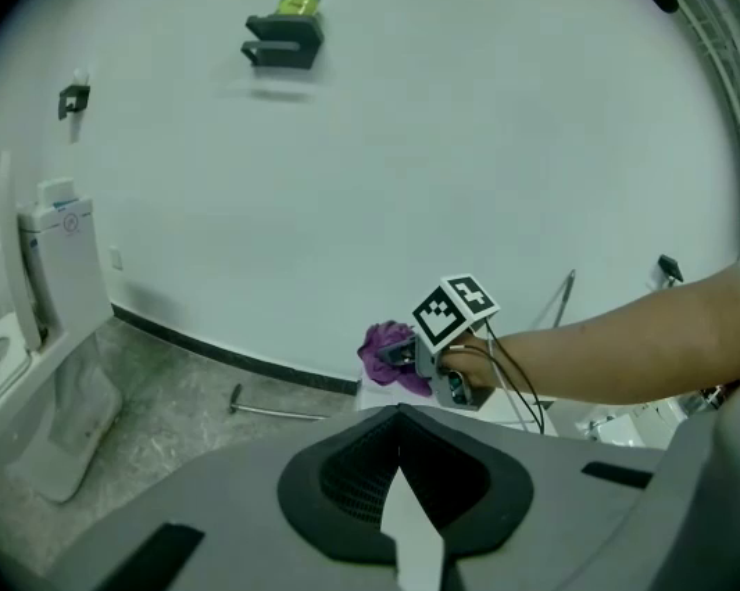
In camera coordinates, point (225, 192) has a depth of 0.510 m.
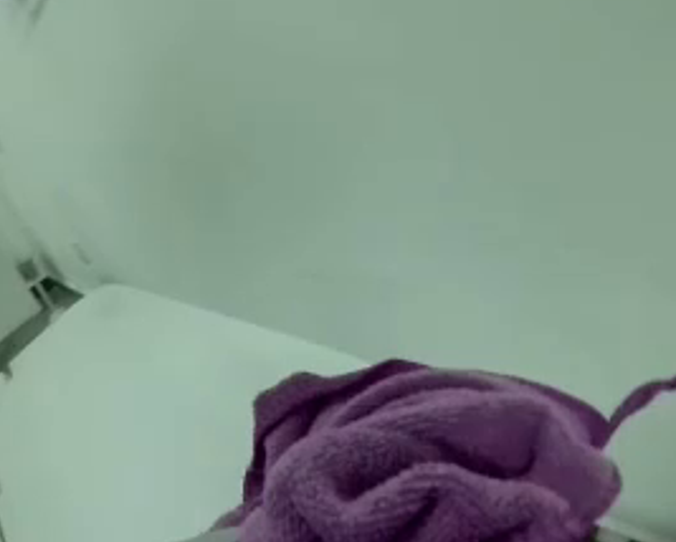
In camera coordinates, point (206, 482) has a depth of 0.173 m.
